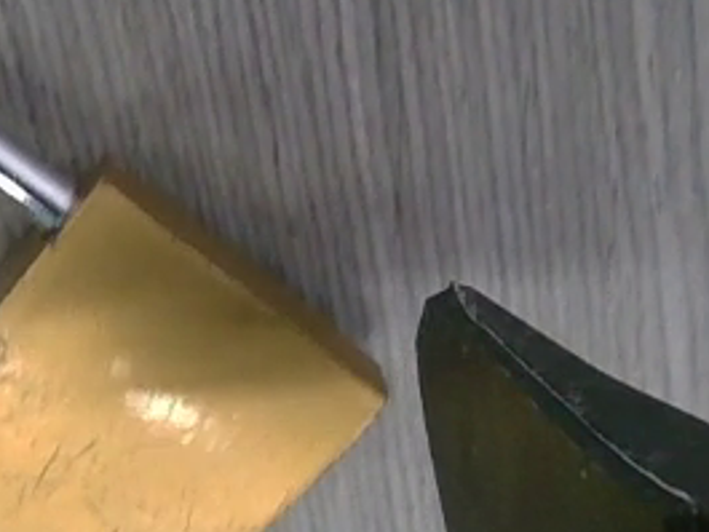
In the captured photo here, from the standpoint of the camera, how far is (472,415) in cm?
12.7

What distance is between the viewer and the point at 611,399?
107 mm

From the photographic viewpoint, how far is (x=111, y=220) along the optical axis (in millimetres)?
142

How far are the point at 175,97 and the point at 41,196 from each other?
0.074 ft

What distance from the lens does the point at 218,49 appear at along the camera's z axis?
147 millimetres

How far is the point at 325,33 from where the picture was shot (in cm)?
14.8

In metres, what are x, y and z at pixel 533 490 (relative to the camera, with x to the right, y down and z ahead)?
(0.015, 0.020, 0.108)

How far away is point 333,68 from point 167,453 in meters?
0.055

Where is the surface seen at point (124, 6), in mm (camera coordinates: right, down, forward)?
(-29, -33, 143)

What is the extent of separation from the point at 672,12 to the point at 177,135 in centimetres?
6.5

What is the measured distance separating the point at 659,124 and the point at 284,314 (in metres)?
0.056

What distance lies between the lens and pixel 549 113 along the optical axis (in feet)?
0.517

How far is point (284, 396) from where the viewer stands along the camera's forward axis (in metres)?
0.155

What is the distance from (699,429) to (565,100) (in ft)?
0.214

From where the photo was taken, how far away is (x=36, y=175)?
0.151 m

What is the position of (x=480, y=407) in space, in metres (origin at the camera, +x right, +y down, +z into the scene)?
(0.012, 0.014, 0.124)

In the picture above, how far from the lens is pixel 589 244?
16.8 centimetres
